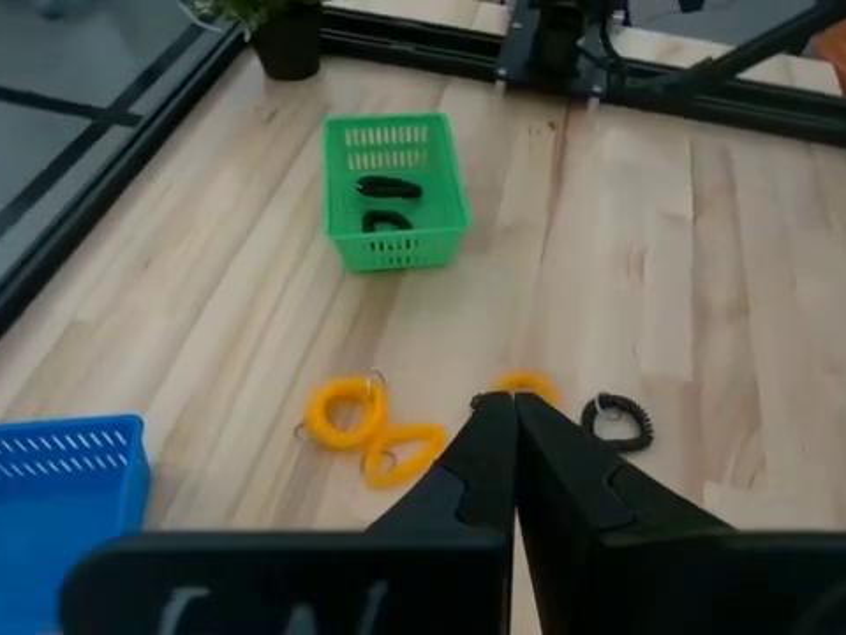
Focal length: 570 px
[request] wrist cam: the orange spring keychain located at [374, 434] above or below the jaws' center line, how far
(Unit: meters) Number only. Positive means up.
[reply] -0.150
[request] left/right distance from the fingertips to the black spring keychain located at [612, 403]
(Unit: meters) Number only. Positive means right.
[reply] 0.100
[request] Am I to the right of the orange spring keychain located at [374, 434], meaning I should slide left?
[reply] Yep
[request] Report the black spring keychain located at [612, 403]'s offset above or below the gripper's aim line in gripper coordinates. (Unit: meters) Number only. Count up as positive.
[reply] -0.146
